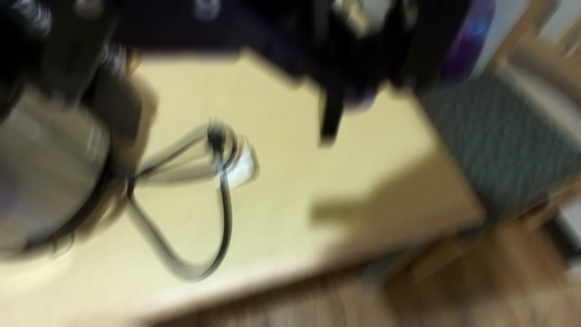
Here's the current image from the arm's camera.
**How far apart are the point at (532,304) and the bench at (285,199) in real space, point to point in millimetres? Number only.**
1178

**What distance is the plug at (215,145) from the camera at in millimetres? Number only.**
527

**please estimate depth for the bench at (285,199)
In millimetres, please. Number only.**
504

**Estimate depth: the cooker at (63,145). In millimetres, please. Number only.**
421

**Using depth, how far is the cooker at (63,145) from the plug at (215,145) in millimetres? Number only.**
199

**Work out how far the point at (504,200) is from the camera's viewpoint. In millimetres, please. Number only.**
827

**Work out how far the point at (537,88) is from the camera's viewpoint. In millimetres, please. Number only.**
1012

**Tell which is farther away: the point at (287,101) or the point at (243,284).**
point at (287,101)

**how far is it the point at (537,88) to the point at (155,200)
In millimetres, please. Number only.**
1119

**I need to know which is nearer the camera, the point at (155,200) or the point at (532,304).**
point at (155,200)

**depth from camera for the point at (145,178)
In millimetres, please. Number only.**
520

